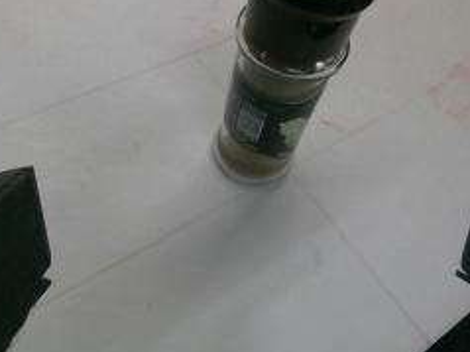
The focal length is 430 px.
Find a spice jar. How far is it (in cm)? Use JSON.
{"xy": [288, 81], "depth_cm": 15.2}
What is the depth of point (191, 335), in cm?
17.7
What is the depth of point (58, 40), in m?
0.238
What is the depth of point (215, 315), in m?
0.182
